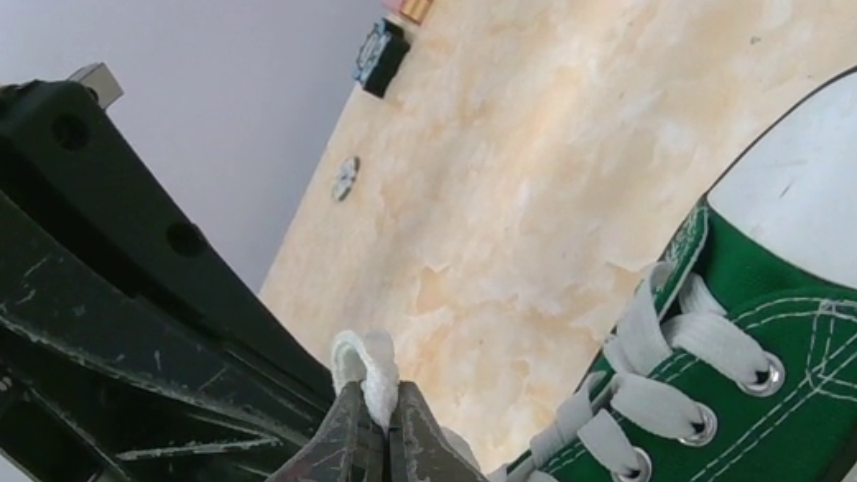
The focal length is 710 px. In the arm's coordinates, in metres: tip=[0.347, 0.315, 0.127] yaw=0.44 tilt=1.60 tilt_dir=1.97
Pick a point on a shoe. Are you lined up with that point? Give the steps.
Shoe: at (808, 374)
Spot straight below the gripper: (573, 467)
Error right in the picture: about 0.053 m
Error up in the picture: about 0.000 m
Picture right, in the arm's axes = (cos(yaw), sin(yaw)) = (cos(0.44), sin(0.44)) = (0.905, 0.426)
Picture up, in the arm's axes = (-sin(yaw), cos(yaw)) = (-0.426, 0.905)
Move = error right * picture right + error up * picture up = 0.053 * (0.905, 0.426) + 0.000 * (-0.426, 0.905) = (0.048, 0.023) m
Goal = tip + move = (0.347, 0.315) + (0.048, 0.023) = (0.395, 0.338) m
Length of the move = sqrt(0.048^2 + 0.023^2) = 0.053 m
Lined up (within 0.02 m)? 0.053 >= 0.02, so no
